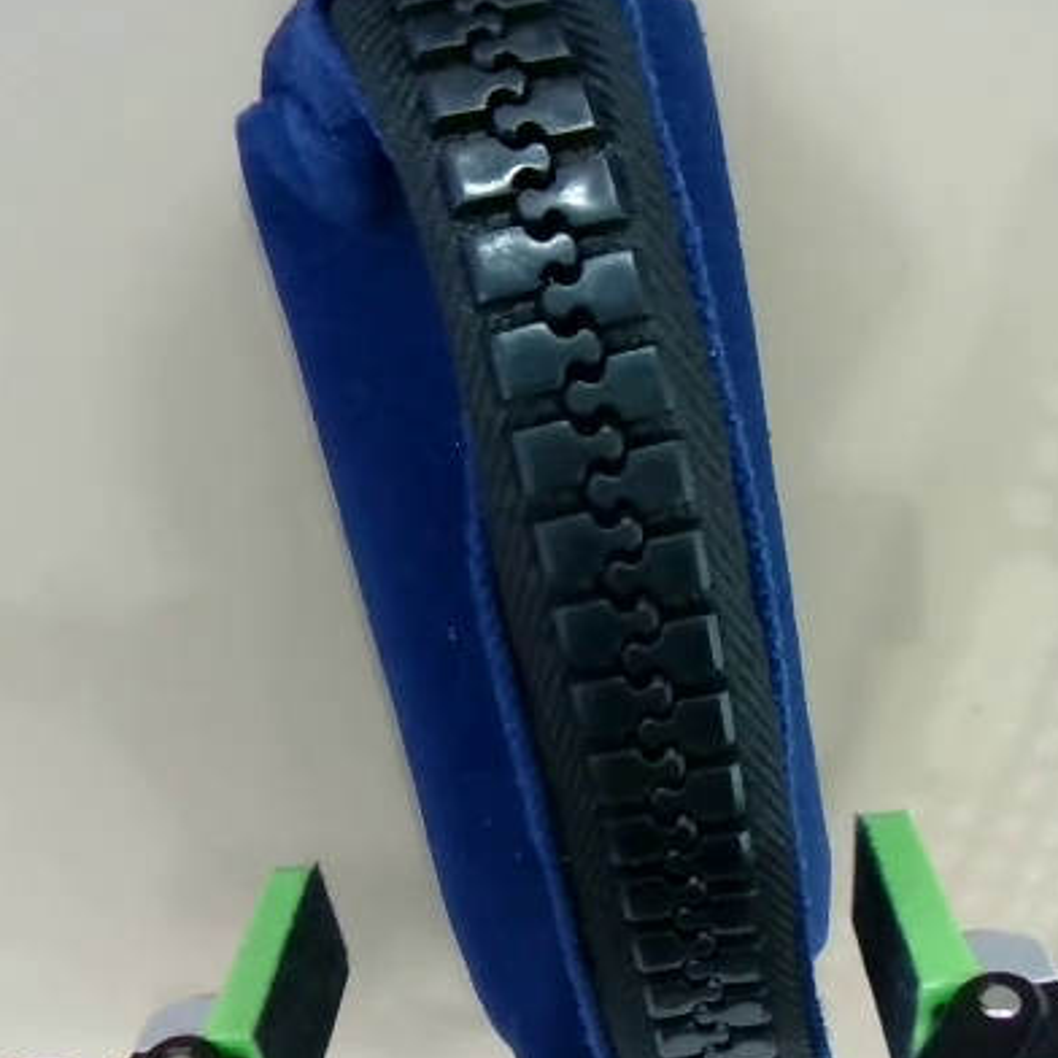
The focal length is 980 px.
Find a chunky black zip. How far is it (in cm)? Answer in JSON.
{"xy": [487, 39], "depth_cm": 7.3}
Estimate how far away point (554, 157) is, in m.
0.074
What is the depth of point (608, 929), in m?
0.096
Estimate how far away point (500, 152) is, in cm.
7.4
